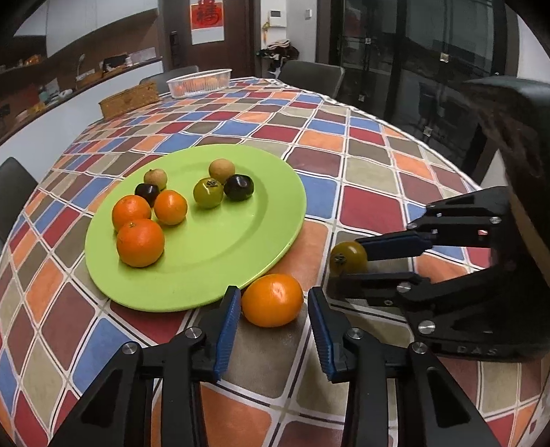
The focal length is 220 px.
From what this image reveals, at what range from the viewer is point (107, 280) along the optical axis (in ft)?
0.417

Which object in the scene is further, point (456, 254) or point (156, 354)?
point (456, 254)

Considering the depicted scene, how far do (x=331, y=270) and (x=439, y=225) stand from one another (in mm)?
80

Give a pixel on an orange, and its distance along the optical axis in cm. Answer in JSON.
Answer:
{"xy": [272, 300], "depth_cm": 11.4}

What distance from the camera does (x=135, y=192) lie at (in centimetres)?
19.4

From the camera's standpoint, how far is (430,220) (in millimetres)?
121

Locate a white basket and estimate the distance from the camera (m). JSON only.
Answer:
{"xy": [200, 82], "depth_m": 0.661}

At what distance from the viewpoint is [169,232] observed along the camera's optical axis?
0.596 feet

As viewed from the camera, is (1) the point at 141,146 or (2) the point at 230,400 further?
(1) the point at 141,146

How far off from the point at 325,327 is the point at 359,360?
24mm

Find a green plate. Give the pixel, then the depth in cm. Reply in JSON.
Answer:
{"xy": [240, 244], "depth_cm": 16.6}

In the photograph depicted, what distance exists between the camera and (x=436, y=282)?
0.148m

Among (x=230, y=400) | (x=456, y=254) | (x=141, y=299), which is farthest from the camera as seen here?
(x=456, y=254)

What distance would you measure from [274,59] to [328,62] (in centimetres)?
50.4

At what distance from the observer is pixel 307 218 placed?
0.199m

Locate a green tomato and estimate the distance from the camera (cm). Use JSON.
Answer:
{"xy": [347, 257], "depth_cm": 13.0}

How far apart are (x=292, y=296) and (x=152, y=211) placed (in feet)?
0.549

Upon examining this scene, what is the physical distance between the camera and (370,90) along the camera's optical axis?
4.390ft

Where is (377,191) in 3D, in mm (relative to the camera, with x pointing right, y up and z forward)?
(119, 39, 235)

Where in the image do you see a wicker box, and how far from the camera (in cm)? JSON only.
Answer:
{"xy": [129, 98], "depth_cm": 62.9}

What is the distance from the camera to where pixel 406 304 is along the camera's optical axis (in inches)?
3.46

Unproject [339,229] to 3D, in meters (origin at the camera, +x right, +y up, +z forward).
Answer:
(0.057, -0.005, 0.190)
